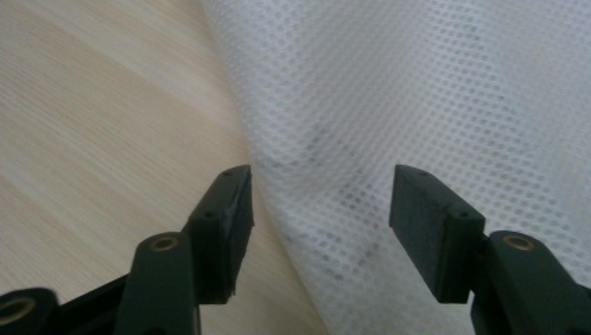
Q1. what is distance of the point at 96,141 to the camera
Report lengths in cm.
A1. 15.3cm

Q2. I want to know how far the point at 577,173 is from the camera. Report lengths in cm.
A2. 13.7cm

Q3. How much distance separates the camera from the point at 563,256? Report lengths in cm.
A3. 10.7cm

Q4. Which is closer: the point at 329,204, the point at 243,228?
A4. the point at 243,228

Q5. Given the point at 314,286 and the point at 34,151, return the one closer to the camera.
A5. the point at 314,286

